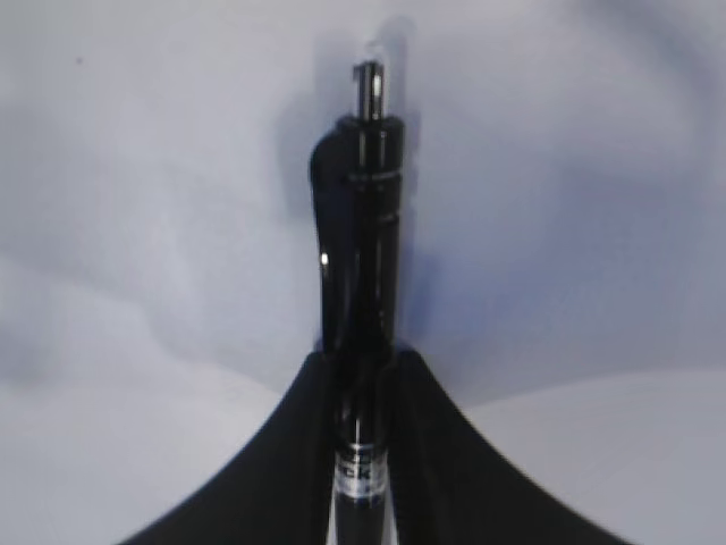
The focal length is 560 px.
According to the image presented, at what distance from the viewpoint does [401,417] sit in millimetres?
96

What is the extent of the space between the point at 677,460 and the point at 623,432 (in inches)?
0.56

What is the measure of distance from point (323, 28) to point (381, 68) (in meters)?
0.011

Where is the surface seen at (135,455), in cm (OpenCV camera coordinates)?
(-5.5, 4.9, 13.4)

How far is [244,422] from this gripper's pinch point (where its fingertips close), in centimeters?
3.0

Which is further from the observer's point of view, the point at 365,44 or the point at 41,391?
the point at 41,391

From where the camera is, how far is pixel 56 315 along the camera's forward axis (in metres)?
0.117

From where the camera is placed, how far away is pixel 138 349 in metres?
0.119

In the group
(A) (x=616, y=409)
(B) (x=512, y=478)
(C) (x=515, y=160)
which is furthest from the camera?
(A) (x=616, y=409)

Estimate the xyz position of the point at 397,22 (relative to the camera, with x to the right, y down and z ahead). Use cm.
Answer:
(0.5, -3.5, 8.5)

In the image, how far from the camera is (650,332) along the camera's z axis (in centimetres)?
10.5

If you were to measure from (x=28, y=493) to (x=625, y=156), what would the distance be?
0.525ft

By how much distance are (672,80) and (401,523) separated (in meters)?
0.088

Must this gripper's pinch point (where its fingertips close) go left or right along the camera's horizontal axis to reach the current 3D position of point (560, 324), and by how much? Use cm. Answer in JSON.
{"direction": "right", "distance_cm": 3.9}

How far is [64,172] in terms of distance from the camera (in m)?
0.102

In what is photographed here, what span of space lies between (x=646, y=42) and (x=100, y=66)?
8.6 centimetres

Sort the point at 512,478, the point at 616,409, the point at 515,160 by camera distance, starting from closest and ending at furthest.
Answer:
the point at 512,478 < the point at 515,160 < the point at 616,409

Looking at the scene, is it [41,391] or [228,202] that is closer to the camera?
[228,202]

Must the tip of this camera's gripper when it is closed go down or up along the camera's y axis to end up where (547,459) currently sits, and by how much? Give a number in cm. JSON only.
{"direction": "down", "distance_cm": 2.0}

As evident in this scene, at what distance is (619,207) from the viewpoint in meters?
0.095

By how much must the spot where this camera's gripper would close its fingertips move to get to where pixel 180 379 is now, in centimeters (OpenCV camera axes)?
(-3.9, 0.3, 0.1)

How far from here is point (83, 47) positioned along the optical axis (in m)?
0.092

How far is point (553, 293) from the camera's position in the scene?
0.104 meters

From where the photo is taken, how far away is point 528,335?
0.108 metres

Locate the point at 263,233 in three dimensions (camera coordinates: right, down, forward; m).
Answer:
(-0.019, -0.003, 0.104)

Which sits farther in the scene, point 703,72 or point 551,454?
point 551,454
